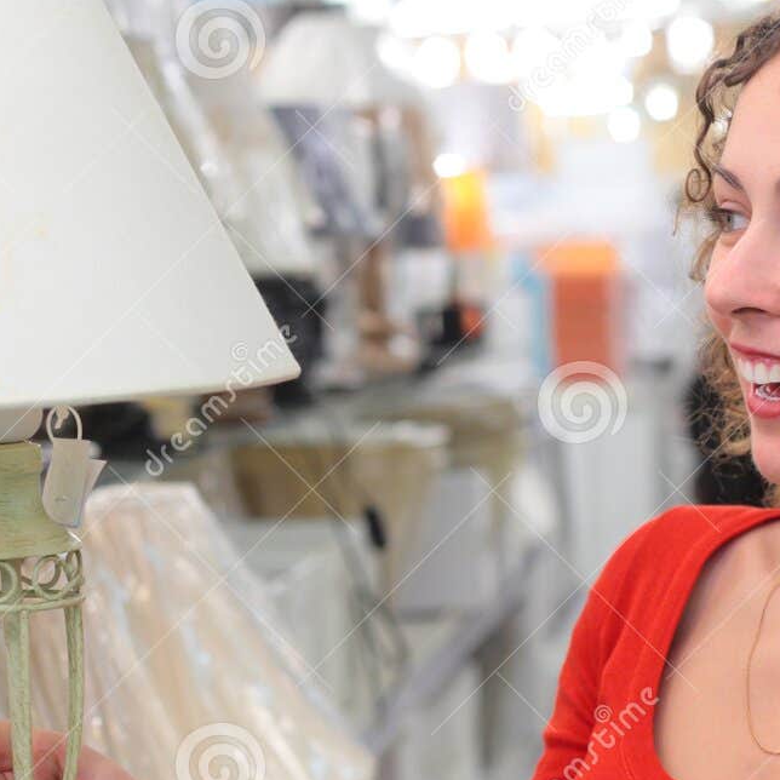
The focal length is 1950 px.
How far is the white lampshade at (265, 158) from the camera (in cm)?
297.5
